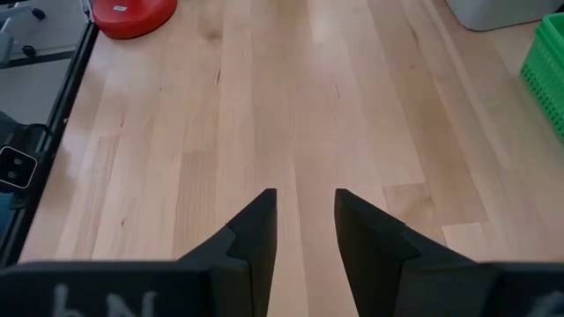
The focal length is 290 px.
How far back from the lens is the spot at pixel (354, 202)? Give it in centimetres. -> approximately 9cm
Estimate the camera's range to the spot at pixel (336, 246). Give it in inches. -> approximately 11in
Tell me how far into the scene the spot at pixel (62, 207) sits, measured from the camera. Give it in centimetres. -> approximately 35cm
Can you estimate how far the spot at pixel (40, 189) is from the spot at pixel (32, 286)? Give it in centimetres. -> approximately 44cm
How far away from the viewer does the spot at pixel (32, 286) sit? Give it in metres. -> approximately 0.03m
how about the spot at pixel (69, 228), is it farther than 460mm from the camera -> no
